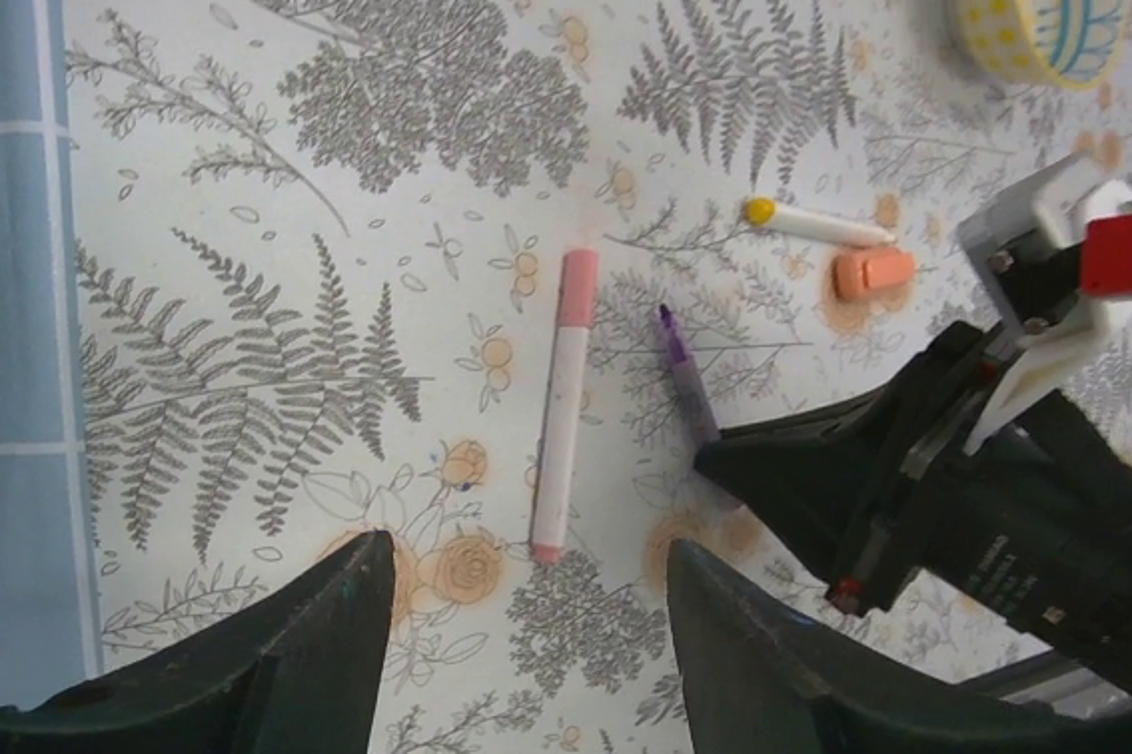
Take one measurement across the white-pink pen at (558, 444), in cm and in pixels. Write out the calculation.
Actual size ≈ 12.2 cm
Opposite edges: (544, 562), (583, 251)
Size in pixels = √((583 - 544)² + (562 - 251)²) = 313 px
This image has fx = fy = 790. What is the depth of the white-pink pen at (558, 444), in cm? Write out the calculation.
Distance from the camera = focal length × actual size / size in pixels = 790 × 12.2 / 313 = 30.8 cm
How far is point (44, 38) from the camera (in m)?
0.202
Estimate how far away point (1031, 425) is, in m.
0.244
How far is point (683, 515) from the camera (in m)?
0.354
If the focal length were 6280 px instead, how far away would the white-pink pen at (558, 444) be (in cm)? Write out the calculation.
Distance from the camera = focal length × actual size / size in pixels = 6280 × 12.2 / 313 = 244.8 cm
